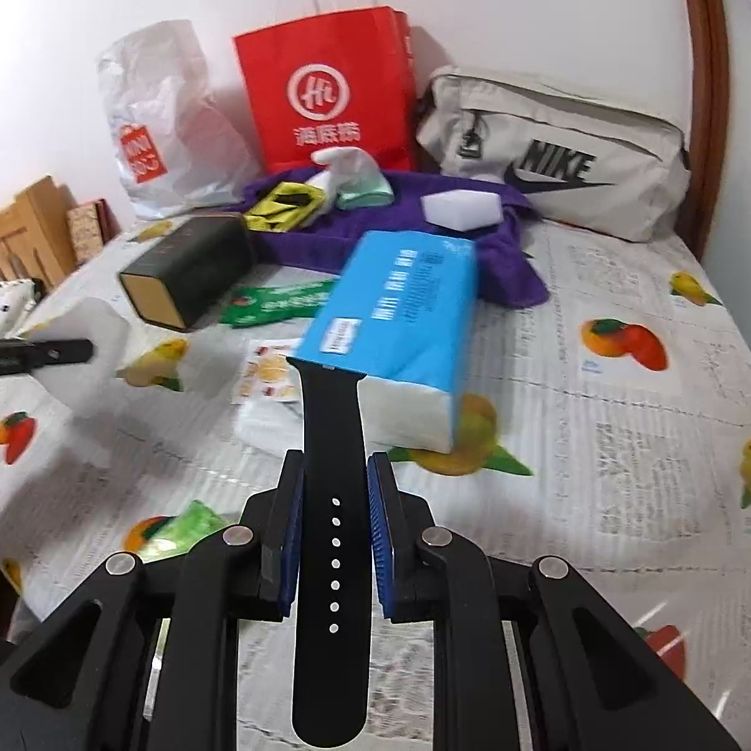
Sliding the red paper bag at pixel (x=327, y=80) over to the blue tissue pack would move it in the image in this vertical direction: down.
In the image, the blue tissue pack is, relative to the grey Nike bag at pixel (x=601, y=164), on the left.
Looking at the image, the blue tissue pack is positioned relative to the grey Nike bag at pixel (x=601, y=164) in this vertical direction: down.
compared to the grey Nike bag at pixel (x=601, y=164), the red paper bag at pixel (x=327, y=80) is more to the left in this shot.
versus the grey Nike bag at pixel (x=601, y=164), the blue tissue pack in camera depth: closer
